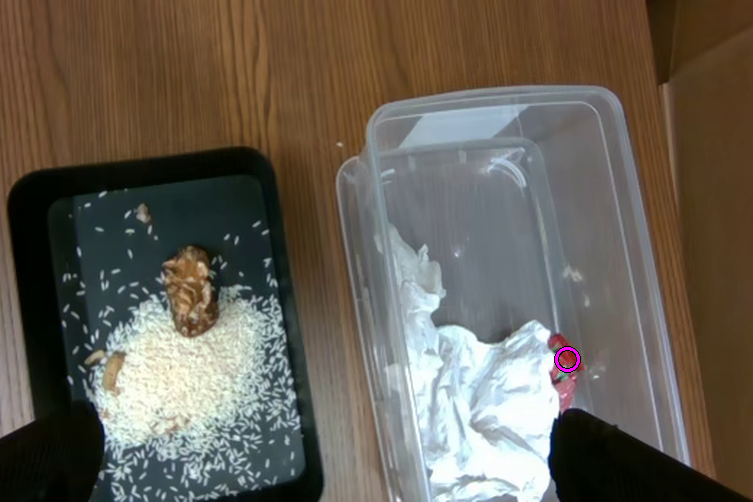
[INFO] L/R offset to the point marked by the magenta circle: Right by 18.3 cm.
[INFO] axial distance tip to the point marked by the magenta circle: 22.1 cm.
